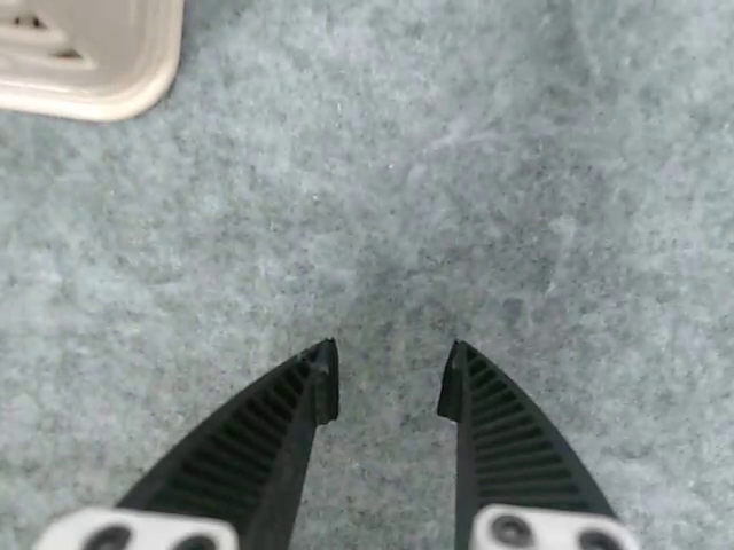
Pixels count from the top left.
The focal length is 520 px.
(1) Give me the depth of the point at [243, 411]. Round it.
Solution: Depth: 0.10 metres.
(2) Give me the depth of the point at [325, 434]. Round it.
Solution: Depth: 0.14 metres.
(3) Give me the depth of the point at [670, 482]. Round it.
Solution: Depth: 0.15 metres.
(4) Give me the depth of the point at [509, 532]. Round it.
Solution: Depth: 0.07 metres.
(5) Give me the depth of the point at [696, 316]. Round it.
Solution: Depth: 0.15 metres.
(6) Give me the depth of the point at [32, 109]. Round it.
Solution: Depth: 0.12 metres.
